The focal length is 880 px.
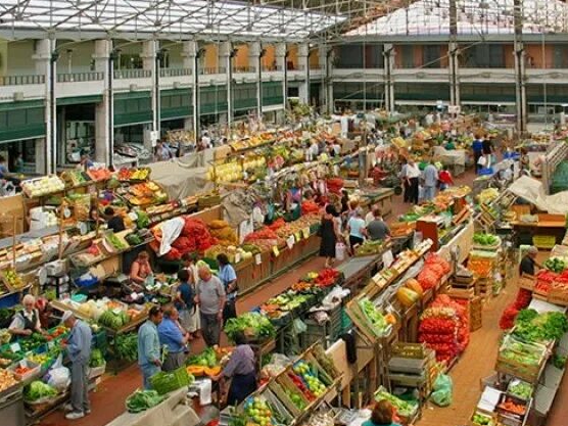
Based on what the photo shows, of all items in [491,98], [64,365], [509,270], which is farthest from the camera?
[491,98]

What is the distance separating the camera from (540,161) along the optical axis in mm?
22173

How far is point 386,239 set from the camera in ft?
45.8

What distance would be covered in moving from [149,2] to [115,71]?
2.89 meters

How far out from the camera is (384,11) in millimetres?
39892

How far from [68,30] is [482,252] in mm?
16263

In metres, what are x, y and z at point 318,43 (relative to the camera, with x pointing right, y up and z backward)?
(1.64, 8.10, -42.14)

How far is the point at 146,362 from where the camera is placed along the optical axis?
883 centimetres

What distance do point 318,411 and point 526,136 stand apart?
2873 centimetres

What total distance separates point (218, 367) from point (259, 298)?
4994mm

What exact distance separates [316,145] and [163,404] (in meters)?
18.4

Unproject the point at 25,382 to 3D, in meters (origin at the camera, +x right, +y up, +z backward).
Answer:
(-2.64, -1.73, -8.90)

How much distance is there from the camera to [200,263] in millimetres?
11848

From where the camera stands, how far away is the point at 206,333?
1041cm

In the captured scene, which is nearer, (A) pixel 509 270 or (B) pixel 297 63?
(A) pixel 509 270

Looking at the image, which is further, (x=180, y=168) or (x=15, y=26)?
(x=15, y=26)

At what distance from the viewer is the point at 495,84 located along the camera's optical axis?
40235mm

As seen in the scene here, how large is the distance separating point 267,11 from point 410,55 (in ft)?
38.0

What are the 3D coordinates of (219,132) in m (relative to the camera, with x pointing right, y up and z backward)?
(-2.21, 2.75, -29.97)

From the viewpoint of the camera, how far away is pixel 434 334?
10.6 m

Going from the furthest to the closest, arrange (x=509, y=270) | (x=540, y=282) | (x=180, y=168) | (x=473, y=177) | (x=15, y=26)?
(x=473, y=177)
(x=15, y=26)
(x=180, y=168)
(x=509, y=270)
(x=540, y=282)

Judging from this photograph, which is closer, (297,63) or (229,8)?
(229,8)

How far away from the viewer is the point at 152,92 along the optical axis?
29.9 metres
